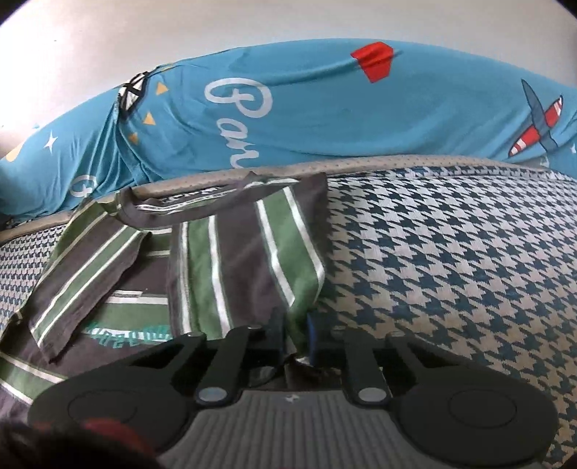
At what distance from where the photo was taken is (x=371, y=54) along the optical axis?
0.904 ft

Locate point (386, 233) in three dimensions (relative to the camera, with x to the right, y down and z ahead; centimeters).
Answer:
(8.3, -0.2, 22.0)

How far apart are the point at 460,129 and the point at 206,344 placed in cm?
38.4

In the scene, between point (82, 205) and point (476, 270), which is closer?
point (476, 270)

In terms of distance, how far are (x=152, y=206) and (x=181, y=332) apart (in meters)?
0.184

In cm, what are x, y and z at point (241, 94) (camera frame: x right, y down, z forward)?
(-5.8, -17.3, 29.9)

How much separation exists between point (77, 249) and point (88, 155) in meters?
0.180

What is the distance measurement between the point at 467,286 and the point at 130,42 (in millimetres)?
567

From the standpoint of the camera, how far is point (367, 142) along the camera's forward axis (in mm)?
314

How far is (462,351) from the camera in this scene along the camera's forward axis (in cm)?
13.4

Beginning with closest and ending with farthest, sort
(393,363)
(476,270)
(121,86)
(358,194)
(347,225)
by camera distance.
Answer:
(393,363), (476,270), (347,225), (358,194), (121,86)

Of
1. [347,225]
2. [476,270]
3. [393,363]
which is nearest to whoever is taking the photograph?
[393,363]

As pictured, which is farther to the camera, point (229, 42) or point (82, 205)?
point (229, 42)

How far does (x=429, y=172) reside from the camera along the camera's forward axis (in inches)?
11.51

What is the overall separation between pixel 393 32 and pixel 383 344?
0.441 meters

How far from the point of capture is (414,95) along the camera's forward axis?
0.288 m

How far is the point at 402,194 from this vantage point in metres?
0.263

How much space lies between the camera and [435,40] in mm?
306

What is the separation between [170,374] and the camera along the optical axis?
59mm

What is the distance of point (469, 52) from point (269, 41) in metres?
0.304

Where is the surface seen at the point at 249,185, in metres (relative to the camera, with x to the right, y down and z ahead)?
(-0.041, -0.052, 0.283)

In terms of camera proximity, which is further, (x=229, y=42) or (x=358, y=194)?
(x=229, y=42)

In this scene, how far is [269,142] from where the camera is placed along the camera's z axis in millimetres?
321
